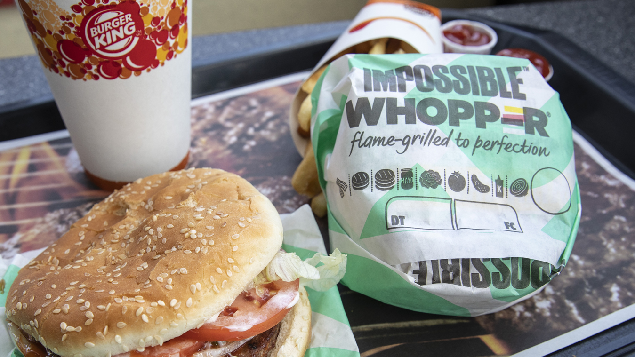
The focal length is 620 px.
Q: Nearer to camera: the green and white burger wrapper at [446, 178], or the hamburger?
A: When the green and white burger wrapper at [446, 178] and the hamburger are compared by distance to the camera, the closer is the hamburger.
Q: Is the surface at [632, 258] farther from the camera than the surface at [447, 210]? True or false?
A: True
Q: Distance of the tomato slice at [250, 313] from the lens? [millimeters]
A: Measured from the camera, the tomato slice at [250, 313] is 240mm away.
